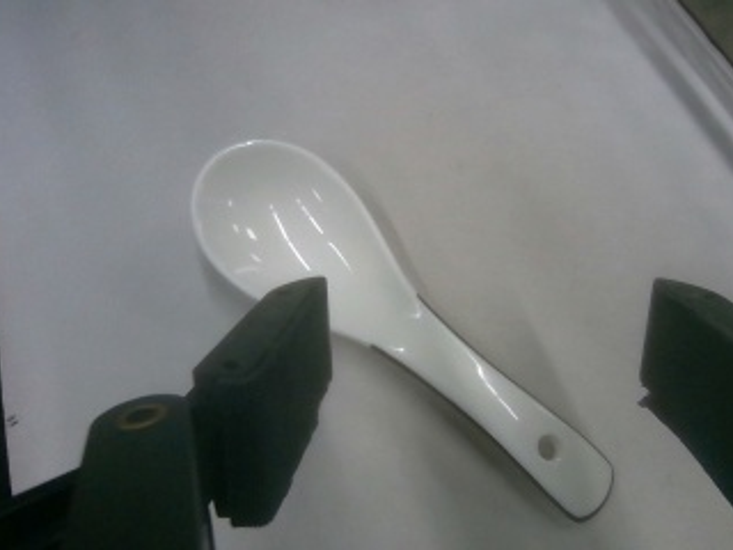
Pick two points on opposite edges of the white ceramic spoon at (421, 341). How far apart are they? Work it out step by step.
True size ≈ 13.5 cm
Edges: (207, 163), (606, 496)
Apparent size = sqrt((606 - 207)^2 + (496 - 163)^2) = 520 px
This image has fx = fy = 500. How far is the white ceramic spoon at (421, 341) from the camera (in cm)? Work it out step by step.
Depth = focal length * true size / apparent size = 500 * 13.5 / 520 = 13.0 cm
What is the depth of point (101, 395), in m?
0.134
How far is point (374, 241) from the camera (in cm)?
14.6
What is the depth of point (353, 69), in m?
0.179
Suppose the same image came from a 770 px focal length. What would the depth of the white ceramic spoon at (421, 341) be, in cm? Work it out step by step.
Depth = focal length * true size / apparent size = 770 * 13.5 / 520 = 20.0 cm
